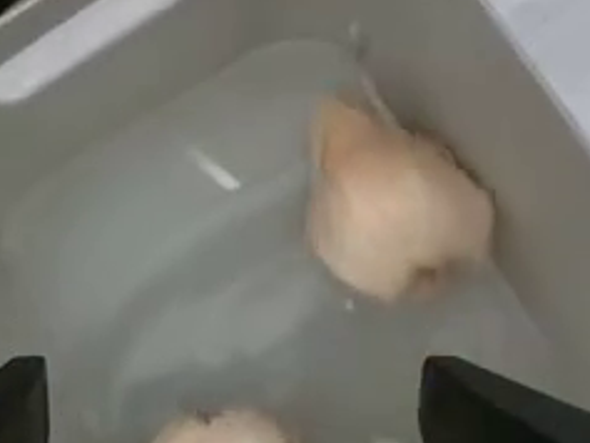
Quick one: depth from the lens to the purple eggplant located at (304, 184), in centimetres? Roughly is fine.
not found
